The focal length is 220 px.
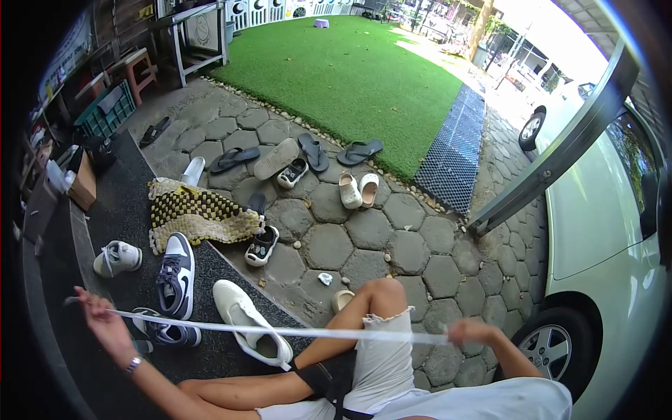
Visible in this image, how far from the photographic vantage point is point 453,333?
427 millimetres

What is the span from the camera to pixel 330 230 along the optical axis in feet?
2.90

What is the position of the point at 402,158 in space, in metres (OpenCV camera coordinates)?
(0.313, -0.310, 1.112)

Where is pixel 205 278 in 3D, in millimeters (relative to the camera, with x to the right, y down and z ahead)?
(-435, 195, 553)

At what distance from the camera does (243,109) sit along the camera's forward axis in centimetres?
113.0

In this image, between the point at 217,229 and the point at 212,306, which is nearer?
the point at 212,306

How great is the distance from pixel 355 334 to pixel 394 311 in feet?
0.45

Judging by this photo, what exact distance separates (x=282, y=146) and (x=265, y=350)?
2.778 ft

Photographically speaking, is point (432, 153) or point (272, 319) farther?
point (432, 153)

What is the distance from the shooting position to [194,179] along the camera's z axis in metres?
0.82

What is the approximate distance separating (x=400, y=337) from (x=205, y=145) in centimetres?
123.9

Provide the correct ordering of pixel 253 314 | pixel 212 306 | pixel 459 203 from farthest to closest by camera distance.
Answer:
pixel 459 203 > pixel 212 306 > pixel 253 314

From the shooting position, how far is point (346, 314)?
0.52 m

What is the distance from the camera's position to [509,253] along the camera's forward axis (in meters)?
1.03

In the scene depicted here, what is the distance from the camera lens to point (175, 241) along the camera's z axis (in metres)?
0.53

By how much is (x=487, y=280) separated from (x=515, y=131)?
2.40m

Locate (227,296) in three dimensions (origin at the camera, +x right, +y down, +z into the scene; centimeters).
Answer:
(-31.3, 21.5, 48.8)

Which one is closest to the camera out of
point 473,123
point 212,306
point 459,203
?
point 212,306

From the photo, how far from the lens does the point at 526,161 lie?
5.504 feet

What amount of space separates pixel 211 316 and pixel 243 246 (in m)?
0.30

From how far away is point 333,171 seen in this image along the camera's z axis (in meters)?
1.02

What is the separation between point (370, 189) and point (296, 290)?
533 millimetres

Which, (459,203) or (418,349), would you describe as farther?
(459,203)
